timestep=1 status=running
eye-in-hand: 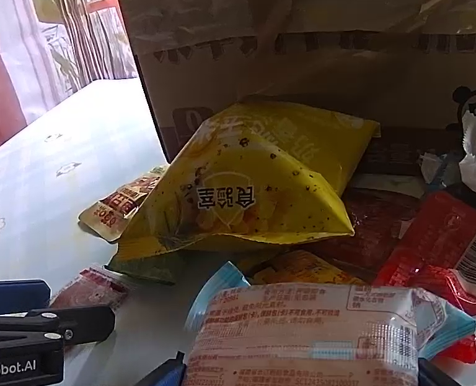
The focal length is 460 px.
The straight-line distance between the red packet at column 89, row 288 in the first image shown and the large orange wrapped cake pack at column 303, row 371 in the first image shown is nineteen centimetres.
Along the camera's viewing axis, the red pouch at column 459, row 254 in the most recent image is twenty centimetres out.
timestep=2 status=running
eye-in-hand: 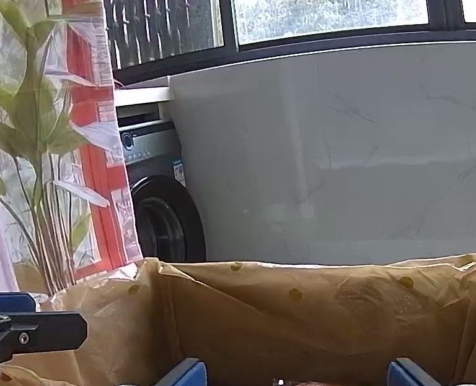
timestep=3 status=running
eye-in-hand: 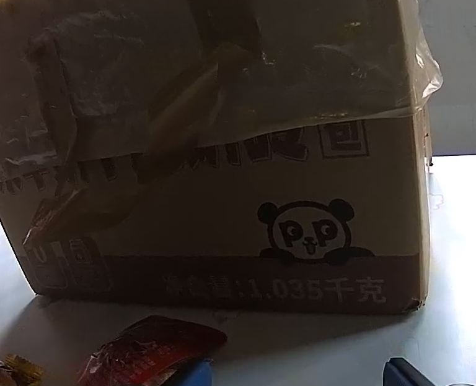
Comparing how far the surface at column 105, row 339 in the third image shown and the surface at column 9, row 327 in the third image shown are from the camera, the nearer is the surface at column 105, row 339 in the third image shown.
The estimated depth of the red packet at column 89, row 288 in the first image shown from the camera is twenty-seven centimetres.
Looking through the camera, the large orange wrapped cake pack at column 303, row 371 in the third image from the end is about eleven centimetres away.
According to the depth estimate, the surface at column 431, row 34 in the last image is one hundred thirty centimetres from the camera.
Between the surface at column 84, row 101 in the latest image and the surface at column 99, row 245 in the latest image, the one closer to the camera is the surface at column 84, row 101 in the latest image.
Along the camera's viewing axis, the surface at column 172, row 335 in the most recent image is twenty-four centimetres out.
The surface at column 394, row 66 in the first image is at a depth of twenty-five centimetres.
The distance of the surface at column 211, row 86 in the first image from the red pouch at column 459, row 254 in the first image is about nineteen centimetres.
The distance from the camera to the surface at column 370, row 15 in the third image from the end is twenty-four centimetres.
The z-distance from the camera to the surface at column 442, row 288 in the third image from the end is eighteen centimetres.
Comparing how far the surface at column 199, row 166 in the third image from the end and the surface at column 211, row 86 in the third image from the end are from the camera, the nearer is the surface at column 199, row 166 in the third image from the end.
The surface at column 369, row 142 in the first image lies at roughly twenty-nine centimetres from the camera.
